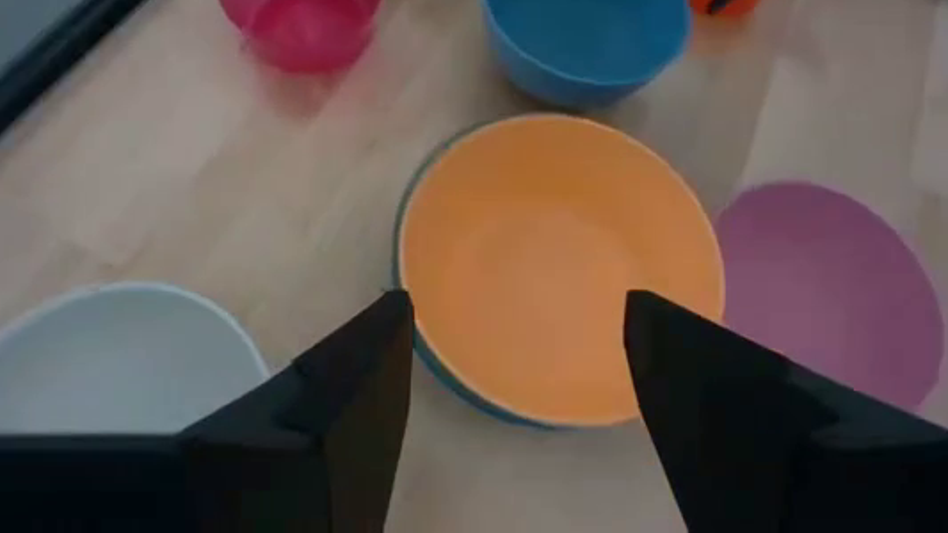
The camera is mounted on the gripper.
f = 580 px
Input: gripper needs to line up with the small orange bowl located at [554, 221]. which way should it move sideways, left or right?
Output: right
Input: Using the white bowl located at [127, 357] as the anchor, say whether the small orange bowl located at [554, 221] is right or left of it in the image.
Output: right
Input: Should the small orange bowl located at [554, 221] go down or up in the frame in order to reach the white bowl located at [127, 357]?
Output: down
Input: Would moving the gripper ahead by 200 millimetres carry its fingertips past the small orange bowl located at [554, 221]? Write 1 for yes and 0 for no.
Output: 0
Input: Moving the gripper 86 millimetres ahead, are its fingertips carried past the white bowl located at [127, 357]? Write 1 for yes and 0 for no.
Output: 0
